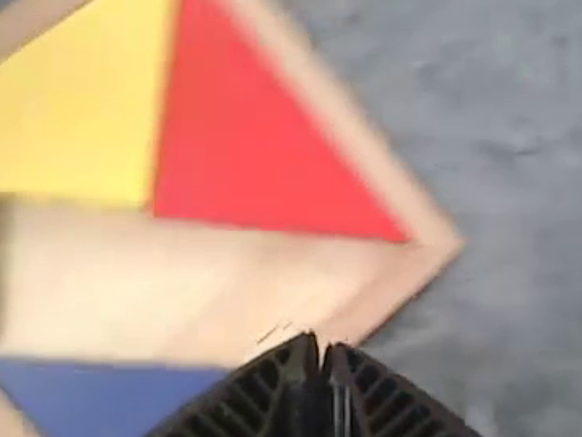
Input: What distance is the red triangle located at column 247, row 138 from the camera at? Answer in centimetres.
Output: 19.7 centimetres.
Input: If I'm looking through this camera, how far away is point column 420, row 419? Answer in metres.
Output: 0.109 metres.
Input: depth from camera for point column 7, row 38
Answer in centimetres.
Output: 19.4 centimetres.
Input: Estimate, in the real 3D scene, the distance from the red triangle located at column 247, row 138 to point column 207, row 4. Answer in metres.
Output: 0.038 metres.
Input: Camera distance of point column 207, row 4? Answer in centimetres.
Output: 20.1 centimetres.
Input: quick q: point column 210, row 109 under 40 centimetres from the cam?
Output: Yes.
